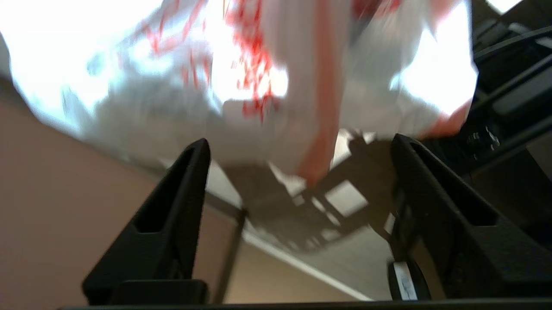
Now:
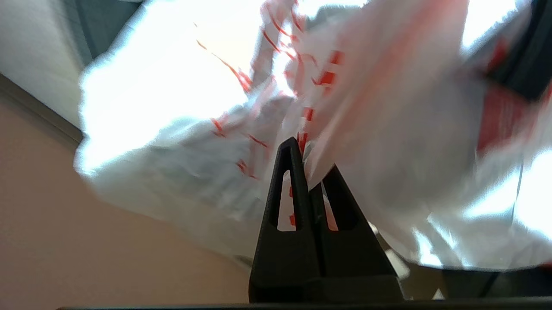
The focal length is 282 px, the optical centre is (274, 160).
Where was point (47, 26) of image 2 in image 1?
out of view
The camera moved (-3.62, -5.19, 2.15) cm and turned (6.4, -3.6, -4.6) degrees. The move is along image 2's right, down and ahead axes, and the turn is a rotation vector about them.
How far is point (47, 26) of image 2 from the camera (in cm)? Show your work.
Match in image 1: out of view, so can't triangulate
Depth: about 46.5 cm
